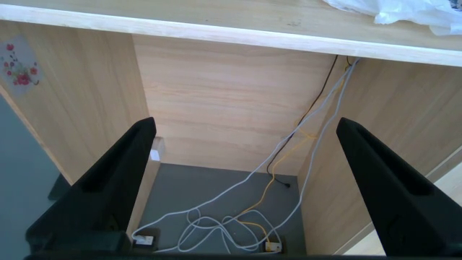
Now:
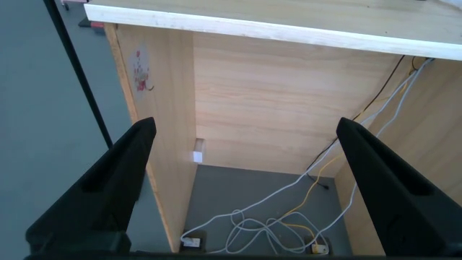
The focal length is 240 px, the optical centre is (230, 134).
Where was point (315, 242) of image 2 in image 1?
[266, 239]
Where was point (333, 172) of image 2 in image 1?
[294, 170]
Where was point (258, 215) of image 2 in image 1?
[215, 213]
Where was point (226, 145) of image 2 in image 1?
[184, 143]
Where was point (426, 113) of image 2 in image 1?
[359, 108]
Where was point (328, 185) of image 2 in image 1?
[290, 183]
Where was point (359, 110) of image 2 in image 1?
[307, 106]
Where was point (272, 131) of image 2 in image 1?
[226, 128]
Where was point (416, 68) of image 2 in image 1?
[351, 64]
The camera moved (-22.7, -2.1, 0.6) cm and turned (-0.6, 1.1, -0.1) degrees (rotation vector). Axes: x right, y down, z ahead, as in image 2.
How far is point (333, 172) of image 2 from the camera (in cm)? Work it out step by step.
Match in image 1: (294, 170)
Lens distortion: small
With the camera's turn undone = (294, 170) rotated by (0.6, -1.1, 0.1) degrees = (289, 167)
Shift in x = 289 − 333 = -44 px
Pixels from centre = 289 − 230 = 59 px
Depth = (focal length × move right − pixels from centre × move ahead) / shift = (240 × (-22.7) − 59 × 0.6) / (-44) = (-5448 − 35.4) / (-44) = -5483.4 / (-44) = 124.6 cm
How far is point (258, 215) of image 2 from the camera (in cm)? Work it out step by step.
Match in image 1: (215, 213)
Lens distortion: small
With the camera's turn undone = (215, 213) rotated by (0.6, -1.1, 0.1) degrees = (210, 210)
Shift in x = 210 − 258 = -48 px
Pixels from centre = 210 − 230 = -20 px
Depth = (focal length × move right − pixels from centre × move ahead) / shift = (240 × (-22.7) − (-20) × 0.6) / (-48) = (-5448 − (-12)) / (-48) = -5436 / (-48) = 113.2 cm
